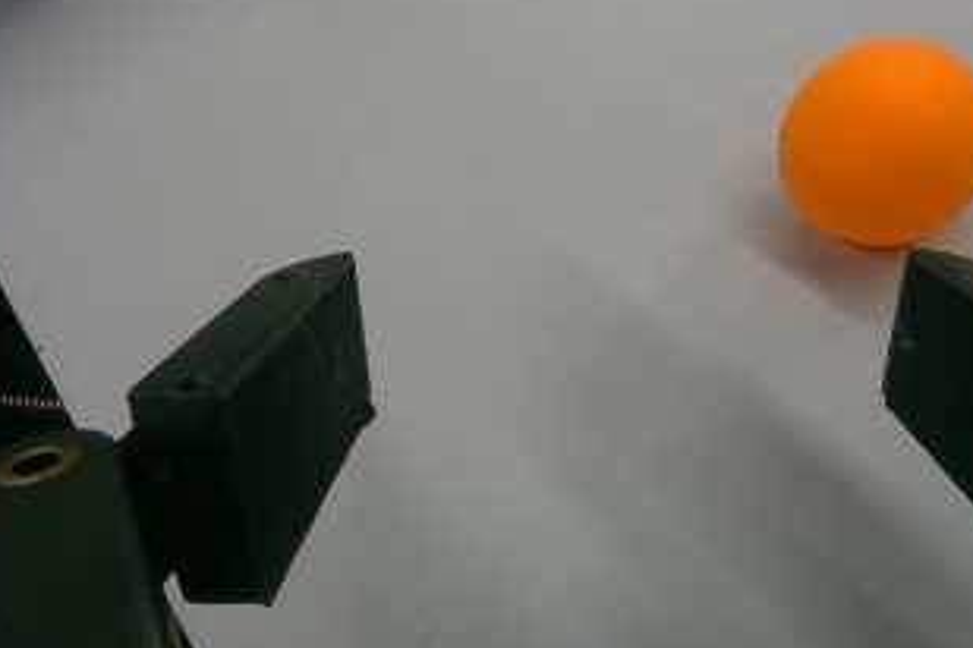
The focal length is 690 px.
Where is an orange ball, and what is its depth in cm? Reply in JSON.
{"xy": [886, 139], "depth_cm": 12.1}
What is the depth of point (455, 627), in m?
0.132
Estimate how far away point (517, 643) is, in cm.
12.8
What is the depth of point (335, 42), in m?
0.234
